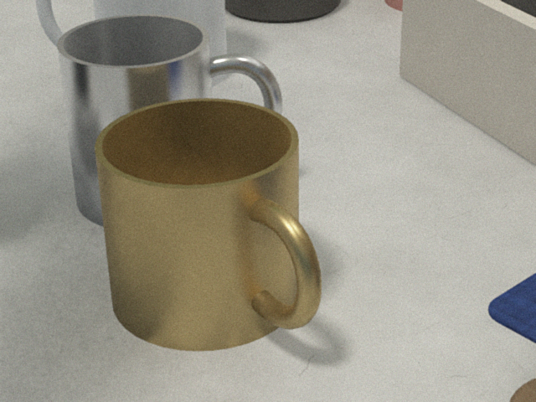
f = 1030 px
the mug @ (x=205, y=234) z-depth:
407 mm
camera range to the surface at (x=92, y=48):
538 mm
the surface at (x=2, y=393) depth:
414 mm
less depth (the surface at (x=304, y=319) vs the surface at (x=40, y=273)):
The surface at (x=304, y=319)
